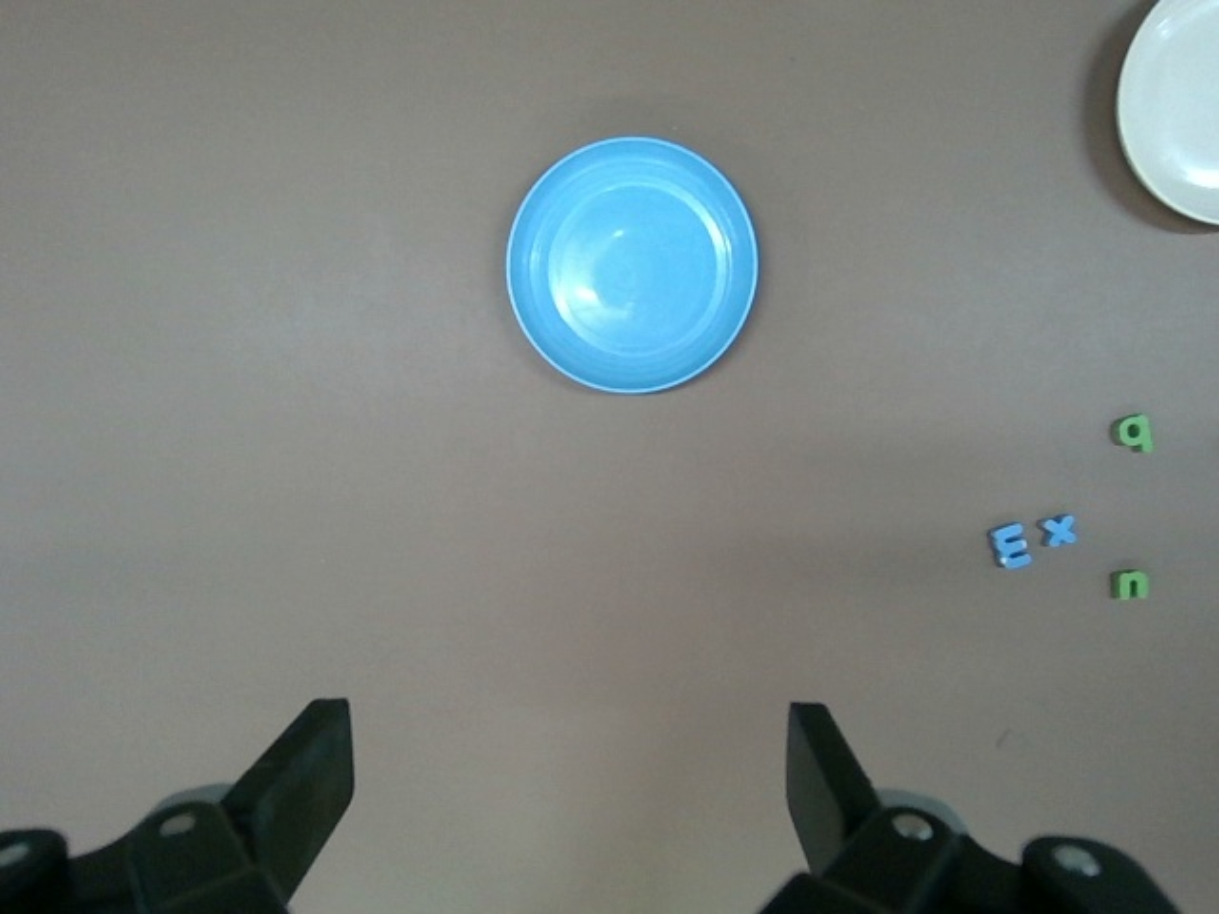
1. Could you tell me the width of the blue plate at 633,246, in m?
Roughly 0.199 m.
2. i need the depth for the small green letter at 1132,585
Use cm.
Roughly 62.1 cm.
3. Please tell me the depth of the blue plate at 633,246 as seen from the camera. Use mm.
Roughly 600 mm.
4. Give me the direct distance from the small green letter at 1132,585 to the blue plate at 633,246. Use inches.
Roughly 20.0 in.
